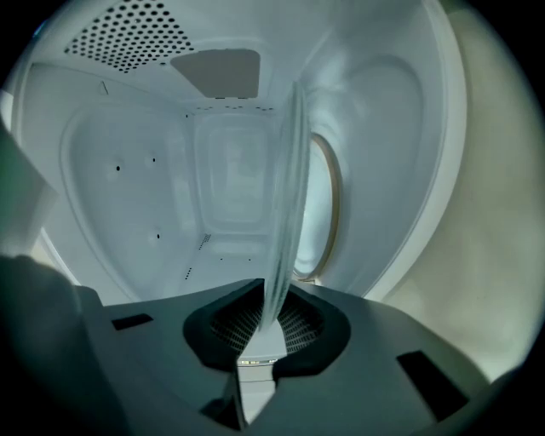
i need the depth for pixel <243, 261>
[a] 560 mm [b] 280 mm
[b]

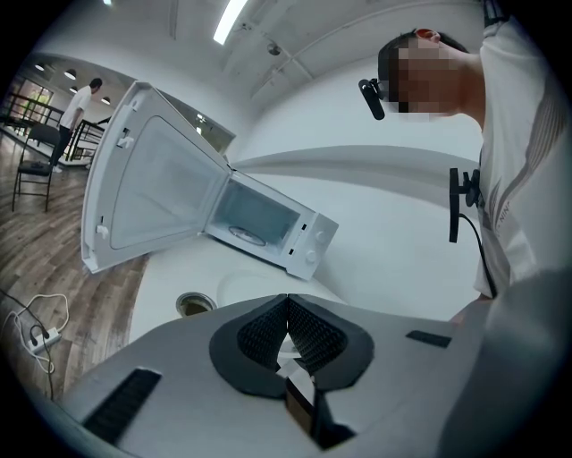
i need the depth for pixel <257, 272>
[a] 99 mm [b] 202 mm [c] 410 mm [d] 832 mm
[c]

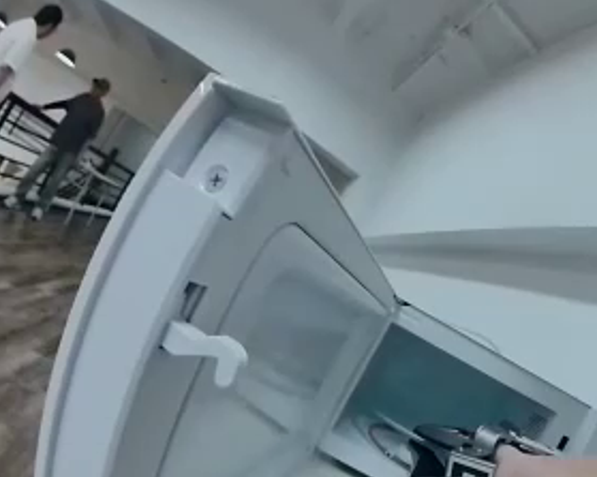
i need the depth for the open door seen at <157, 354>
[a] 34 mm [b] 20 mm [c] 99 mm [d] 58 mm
[c]

